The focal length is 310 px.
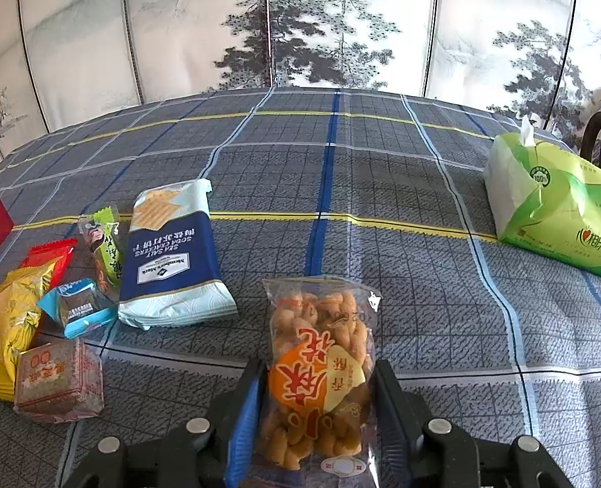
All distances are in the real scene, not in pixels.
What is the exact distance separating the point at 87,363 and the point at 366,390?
4.80 inches

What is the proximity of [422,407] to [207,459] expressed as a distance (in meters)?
0.065

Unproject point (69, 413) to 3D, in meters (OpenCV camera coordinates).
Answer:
(-0.107, 0.071, 0.093)

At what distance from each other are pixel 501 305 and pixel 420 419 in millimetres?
96

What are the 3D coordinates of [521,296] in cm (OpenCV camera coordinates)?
(12.9, 2.7, 14.4)

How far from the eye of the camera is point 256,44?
78.2 centimetres

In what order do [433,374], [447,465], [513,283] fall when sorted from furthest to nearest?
1. [513,283]
2. [433,374]
3. [447,465]

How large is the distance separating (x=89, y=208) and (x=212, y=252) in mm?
165

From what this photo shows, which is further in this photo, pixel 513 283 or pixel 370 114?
pixel 370 114

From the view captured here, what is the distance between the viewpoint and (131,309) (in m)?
0.129

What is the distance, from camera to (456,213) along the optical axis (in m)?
0.204

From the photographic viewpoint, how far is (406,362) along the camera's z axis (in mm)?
120

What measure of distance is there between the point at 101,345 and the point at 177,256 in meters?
0.065

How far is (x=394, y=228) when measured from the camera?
19.1cm

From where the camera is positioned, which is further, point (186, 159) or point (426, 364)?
point (186, 159)

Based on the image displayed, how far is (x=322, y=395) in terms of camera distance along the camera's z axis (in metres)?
0.093

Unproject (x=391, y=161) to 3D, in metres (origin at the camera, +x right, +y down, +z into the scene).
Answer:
(0.081, -0.076, 0.262)

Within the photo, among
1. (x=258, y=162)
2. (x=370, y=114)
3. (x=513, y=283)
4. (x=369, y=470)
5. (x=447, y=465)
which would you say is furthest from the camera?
(x=370, y=114)

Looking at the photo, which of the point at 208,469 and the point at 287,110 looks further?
the point at 287,110

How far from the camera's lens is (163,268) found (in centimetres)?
14.7

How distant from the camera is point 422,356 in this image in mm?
121

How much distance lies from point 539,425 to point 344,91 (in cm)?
48.5

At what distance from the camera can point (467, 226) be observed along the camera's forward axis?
0.633 feet
